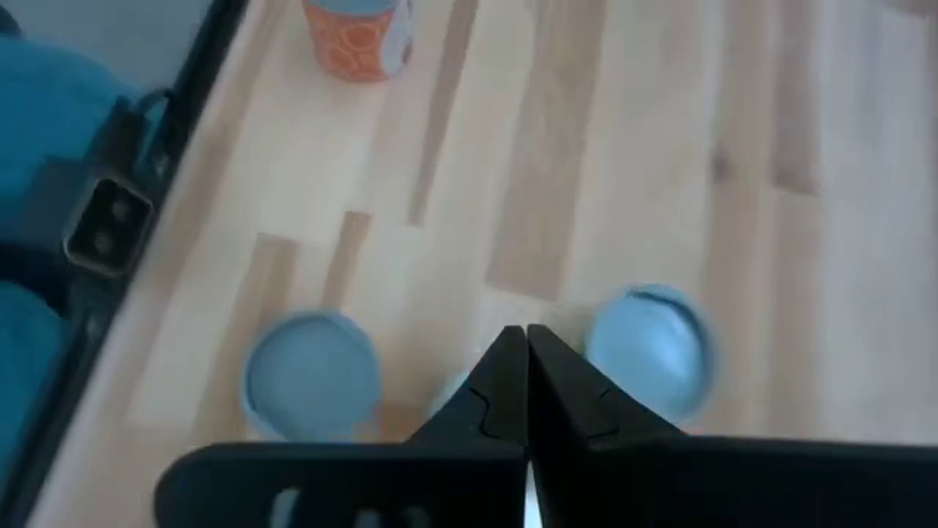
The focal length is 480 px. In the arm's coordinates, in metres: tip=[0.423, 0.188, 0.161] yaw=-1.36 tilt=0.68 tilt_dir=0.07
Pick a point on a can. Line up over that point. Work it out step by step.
Can: at (359, 28)
Spot straight below the gripper: (462, 392)
Error right in the picture ≈ -0.063 m
Error up in the picture ≈ 0.190 m
Picture right, in the arm's axes = (cos(yaw), sin(yaw)) = (cos(-1.36), sin(-1.36)) = (0.209, -0.978)
Picture up, in the arm's axes = (-sin(yaw), cos(yaw)) = (0.978, 0.209)
Move = error right · picture right + error up · picture up = -0.063 · (0.209, -0.978) + 0.190 · (0.978, 0.209) = (0.173, 0.101) m
Goal = tip + move = (0.423, 0.188) + (0.173, 0.101) = (0.596, 0.289) m
Length of the move = √(0.173² + 0.101²) = 0.200 m
Lined up to begin with (within 0.02 m)? 0.200 ≥ 0.02, so no
